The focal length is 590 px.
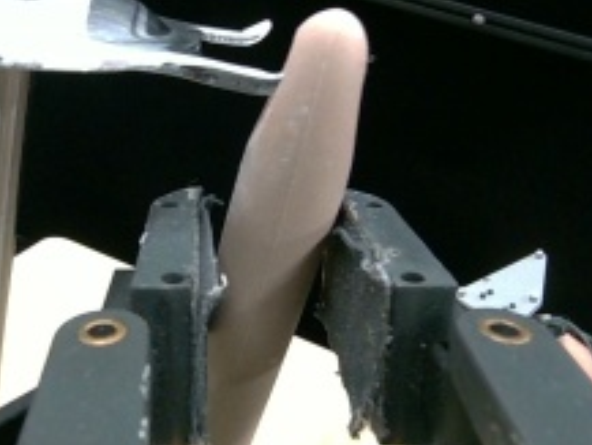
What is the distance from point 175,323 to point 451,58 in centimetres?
113.2

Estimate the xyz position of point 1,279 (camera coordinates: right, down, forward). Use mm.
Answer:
(-72, 14, 137)

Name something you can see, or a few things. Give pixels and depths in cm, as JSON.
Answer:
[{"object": "spoon handle", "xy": [274, 263], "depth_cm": 9.3}]

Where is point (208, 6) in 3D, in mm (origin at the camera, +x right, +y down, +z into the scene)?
(-186, -458, 1219)

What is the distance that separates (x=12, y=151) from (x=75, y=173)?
4.650 ft

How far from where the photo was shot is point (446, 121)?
1.162 meters

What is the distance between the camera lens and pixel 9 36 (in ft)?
0.297

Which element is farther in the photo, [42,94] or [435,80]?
[42,94]

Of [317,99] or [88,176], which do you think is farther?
[88,176]

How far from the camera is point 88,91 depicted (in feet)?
4.429

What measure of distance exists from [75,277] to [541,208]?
0.871 meters

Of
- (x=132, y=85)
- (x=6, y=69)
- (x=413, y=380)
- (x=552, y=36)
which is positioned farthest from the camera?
(x=132, y=85)

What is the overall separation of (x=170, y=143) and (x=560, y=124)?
79.3 cm

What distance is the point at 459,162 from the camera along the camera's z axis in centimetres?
118.3

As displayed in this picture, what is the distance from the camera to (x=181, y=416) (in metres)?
0.077

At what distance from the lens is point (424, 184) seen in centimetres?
121.6

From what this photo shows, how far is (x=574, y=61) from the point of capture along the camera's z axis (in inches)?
42.04

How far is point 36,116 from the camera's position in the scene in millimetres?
1411
